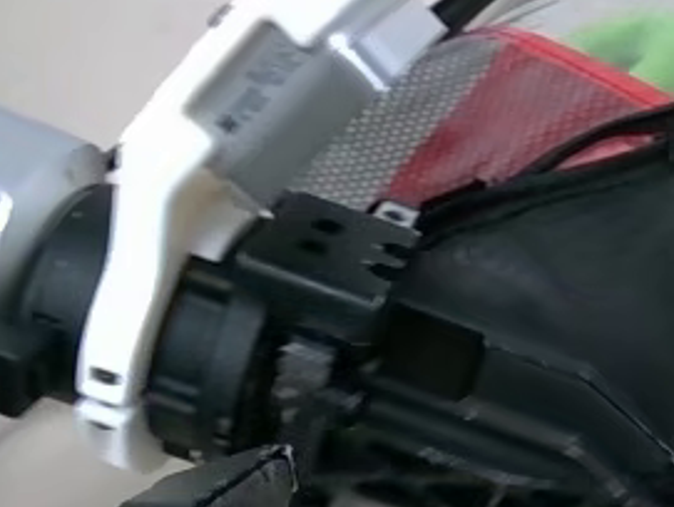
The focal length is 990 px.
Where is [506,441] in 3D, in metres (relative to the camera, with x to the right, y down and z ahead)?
(0.035, 0.039, 0.198)

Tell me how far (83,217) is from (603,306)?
0.14m

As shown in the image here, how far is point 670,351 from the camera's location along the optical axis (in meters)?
0.25

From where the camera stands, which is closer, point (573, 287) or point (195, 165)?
point (195, 165)

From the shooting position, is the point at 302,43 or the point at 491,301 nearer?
the point at 302,43

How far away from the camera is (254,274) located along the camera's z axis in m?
0.20

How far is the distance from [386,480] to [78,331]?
7.0 centimetres

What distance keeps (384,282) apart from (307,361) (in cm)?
2.2

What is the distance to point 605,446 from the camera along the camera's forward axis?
200 millimetres

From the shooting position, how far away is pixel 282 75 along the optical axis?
184mm

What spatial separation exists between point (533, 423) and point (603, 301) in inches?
3.32

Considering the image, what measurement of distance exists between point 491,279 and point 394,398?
0.10 m

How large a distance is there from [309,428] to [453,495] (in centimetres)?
3.4

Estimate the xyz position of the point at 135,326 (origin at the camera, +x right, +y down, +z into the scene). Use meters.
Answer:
(-0.038, 0.015, 0.196)

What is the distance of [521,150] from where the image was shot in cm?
32.9

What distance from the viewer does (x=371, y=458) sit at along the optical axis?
203 millimetres

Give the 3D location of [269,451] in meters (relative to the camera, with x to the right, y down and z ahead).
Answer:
(-0.007, 0.021, 0.103)

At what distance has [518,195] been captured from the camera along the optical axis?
314 millimetres

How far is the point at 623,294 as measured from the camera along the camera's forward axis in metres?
0.28

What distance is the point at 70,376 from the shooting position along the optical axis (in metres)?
0.21
